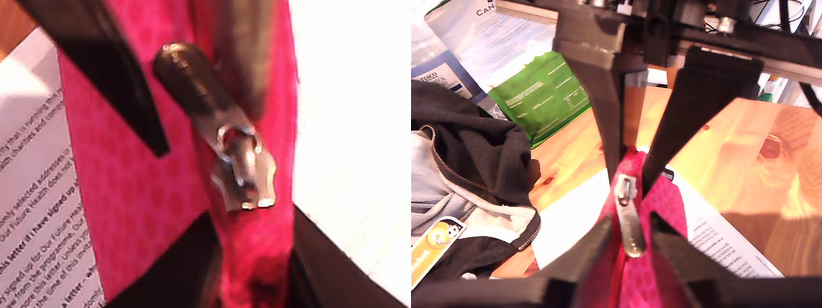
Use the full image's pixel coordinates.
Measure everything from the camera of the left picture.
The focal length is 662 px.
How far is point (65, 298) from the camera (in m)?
0.284
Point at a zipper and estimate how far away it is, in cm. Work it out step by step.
Pixel: (193, 79)
Endpoints: (174, 42), (262, 207)
Span in pixels = sqrt((262 - 174)**2 + (207 - 42)**2) = 187 px
True span ~ 3.1 cm
Distance from the camera = focal length * true span / span in pixels = 662 * 3.1 / 187 = 11.0 cm
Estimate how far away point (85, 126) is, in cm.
17.0
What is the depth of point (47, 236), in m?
0.287
